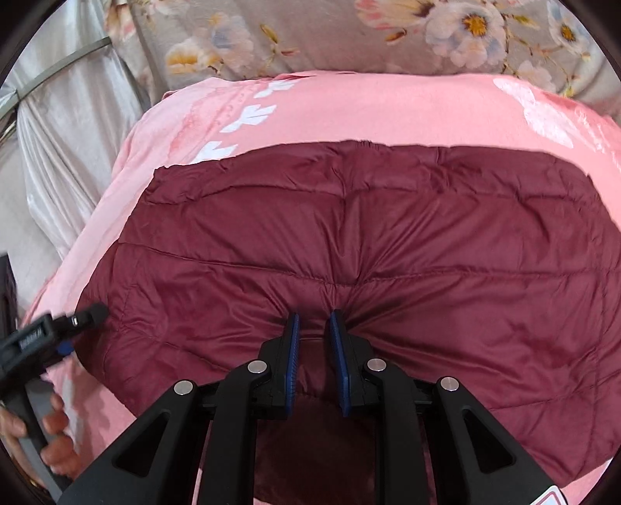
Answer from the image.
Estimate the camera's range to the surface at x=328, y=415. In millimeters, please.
96 mm
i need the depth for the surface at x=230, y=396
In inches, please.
2.4 in
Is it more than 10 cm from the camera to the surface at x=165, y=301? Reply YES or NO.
YES
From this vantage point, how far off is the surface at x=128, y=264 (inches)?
6.6 in
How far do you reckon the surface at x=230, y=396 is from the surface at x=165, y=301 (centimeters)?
12.0 cm
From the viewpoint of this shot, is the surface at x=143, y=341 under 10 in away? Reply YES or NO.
YES
